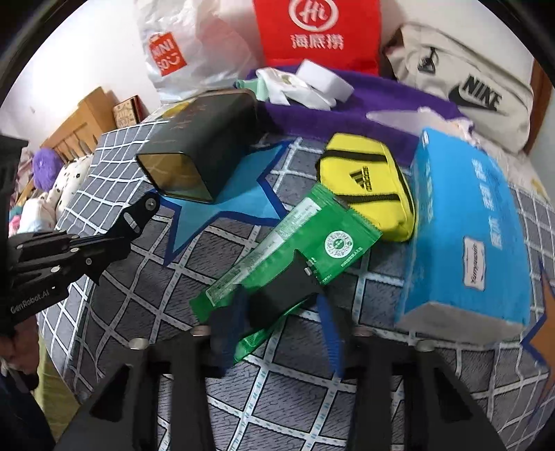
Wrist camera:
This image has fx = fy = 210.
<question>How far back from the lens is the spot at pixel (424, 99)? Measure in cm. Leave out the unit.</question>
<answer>24.2</answer>
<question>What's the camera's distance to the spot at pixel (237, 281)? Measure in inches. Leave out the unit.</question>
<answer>5.1</answer>
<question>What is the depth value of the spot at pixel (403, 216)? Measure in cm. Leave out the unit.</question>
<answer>12.5</answer>
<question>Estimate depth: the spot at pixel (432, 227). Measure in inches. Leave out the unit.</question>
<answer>3.7</answer>
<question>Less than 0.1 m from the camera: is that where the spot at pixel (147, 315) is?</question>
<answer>No.</answer>
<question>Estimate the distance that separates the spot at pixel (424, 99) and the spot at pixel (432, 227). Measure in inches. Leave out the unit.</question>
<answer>12.3</answer>
